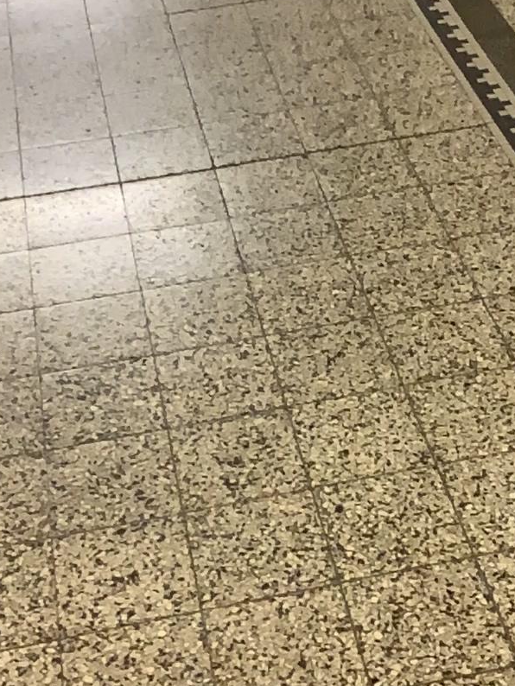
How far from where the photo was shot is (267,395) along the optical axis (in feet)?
7.66

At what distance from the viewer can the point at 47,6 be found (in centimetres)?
365

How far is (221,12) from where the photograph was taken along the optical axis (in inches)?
140

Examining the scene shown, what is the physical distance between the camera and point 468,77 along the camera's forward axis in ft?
10.4

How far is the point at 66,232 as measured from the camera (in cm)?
277

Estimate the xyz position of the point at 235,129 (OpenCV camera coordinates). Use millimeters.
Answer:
(-50, -475, 3059)

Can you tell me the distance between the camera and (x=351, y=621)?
1933 mm

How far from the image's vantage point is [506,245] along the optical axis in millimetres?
2628

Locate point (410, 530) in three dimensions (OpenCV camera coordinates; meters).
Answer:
(0.23, 0.28, 2.06)

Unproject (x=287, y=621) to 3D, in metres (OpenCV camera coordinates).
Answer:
(0.04, 0.39, 1.94)

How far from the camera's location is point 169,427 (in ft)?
7.52

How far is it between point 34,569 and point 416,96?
1554mm

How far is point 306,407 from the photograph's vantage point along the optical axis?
230 centimetres
